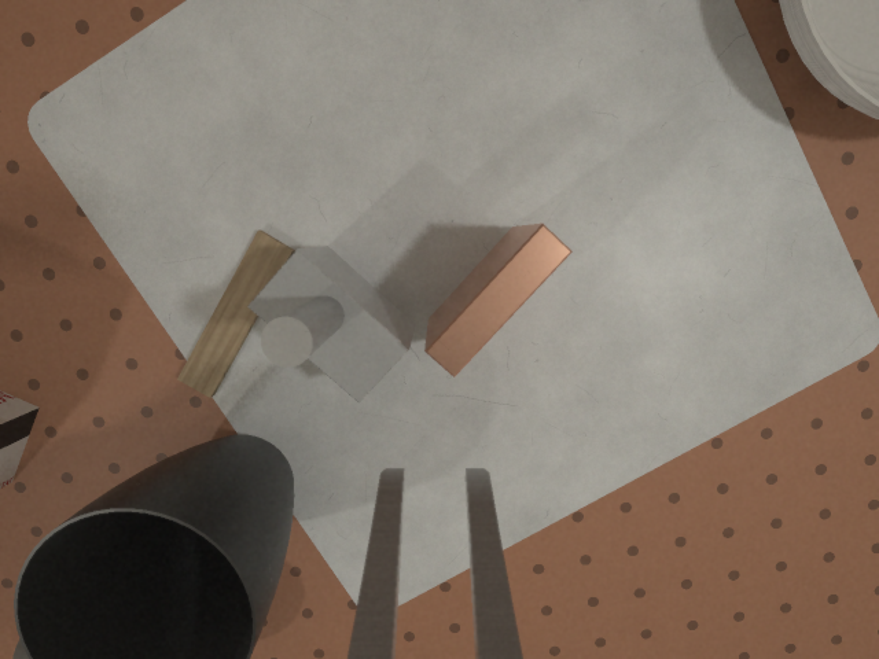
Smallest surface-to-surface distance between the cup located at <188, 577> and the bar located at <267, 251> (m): 0.022
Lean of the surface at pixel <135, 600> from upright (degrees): 7
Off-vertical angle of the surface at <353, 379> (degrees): 90
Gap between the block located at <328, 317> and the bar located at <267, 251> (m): 0.007
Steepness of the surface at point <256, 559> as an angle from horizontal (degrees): 89
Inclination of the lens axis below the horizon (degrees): 80
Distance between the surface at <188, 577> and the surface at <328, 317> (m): 0.175
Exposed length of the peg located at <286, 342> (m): 0.058
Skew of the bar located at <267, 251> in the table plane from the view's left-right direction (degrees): 59
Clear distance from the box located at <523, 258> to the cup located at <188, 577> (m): 0.099
